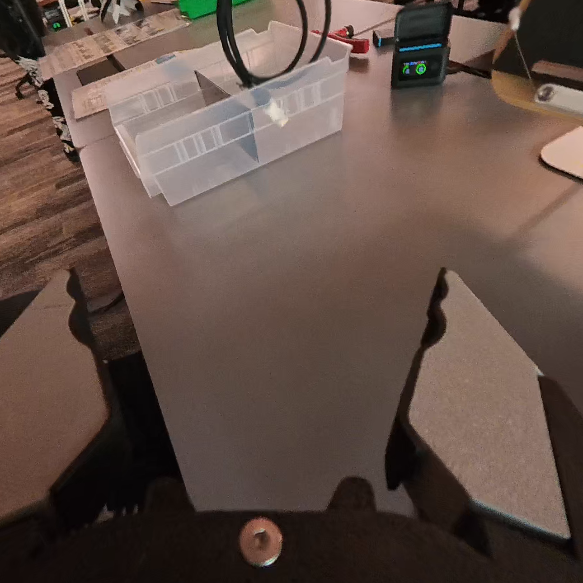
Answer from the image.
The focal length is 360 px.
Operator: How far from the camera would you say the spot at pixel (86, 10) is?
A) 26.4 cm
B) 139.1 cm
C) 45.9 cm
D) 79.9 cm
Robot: B
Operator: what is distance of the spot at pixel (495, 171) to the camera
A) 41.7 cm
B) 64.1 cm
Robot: A
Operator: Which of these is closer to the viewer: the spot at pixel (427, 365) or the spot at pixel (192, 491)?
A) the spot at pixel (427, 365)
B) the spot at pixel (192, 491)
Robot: A
